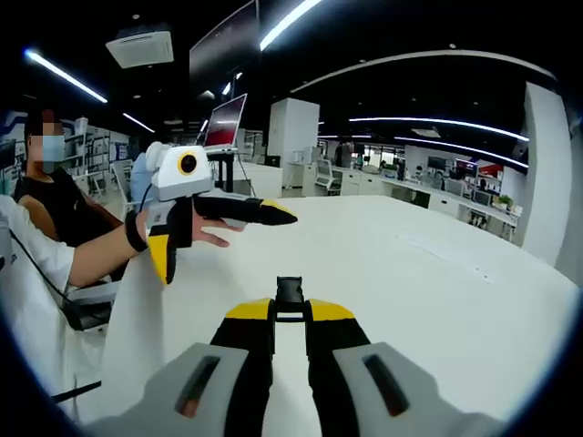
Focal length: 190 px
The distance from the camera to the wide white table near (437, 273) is 10 inches.
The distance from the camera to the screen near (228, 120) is 28 inches.
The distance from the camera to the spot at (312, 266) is 12 inches.
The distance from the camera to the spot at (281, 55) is 94 inches.
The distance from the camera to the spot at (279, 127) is 186 inches.
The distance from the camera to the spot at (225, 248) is 13 inches.
